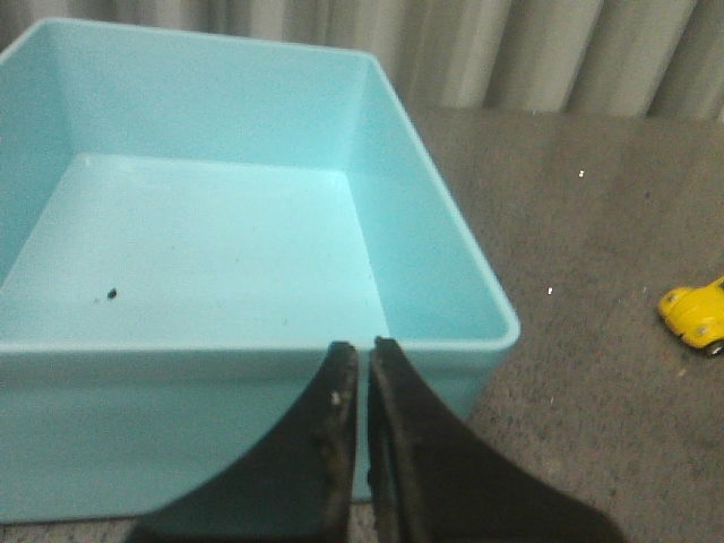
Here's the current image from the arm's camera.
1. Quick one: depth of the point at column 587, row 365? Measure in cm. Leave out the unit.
34.5
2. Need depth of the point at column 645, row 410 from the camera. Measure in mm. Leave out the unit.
322
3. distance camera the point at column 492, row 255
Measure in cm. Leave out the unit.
42.8
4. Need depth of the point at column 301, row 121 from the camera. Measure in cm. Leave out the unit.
44.1
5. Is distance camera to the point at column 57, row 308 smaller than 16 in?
yes
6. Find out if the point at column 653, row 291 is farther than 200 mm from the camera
yes
